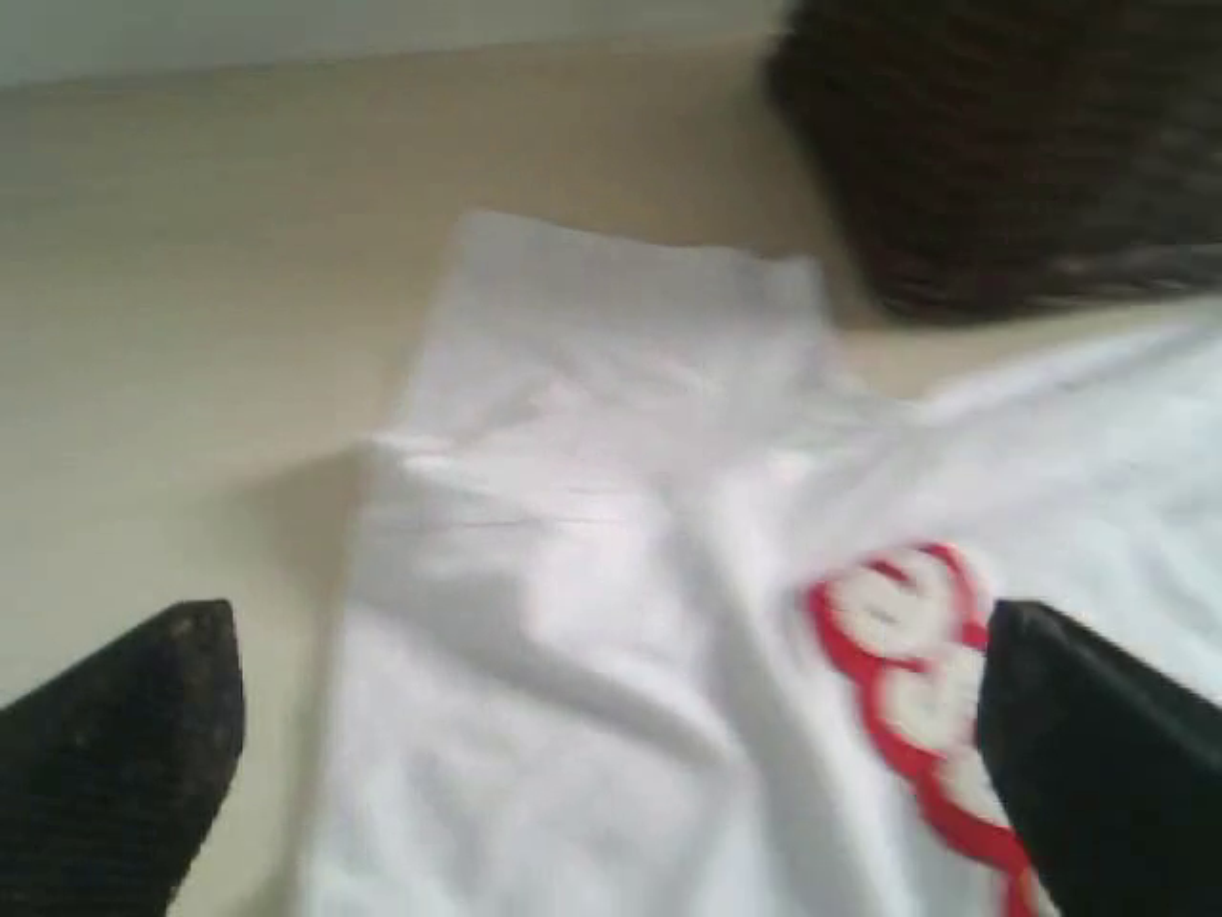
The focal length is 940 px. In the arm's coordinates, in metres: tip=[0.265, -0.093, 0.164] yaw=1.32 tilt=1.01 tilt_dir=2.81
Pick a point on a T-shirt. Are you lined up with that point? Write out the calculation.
T-shirt: at (573, 574)
Where the gripper would land if lowered straight down: below the picture
Error right in the picture ≈ 0.012 m
Error up in the picture ≈ 0.109 m
Picture right, in the arm's axes = (cos(yaw), sin(yaw)) = (cos(1.32), sin(1.32)) = (0.248, 0.969)
Picture up, in the arm's axes = (-sin(yaw), cos(yaw)) = (-0.969, 0.248)
Move = error right * picture right + error up * picture up = 0.012 * (0.248, 0.969) + 0.109 * (-0.969, 0.248) = (-0.103, 0.039) m
Goal = tip + move = (0.265, -0.093) + (-0.103, 0.039) = (0.162, -0.054) m
Length of the move = sqrt((-0.103)^2 + 0.039^2) = 0.110 m
Lined up (within 0.02 m)? 0.110 >= 0.02, so no
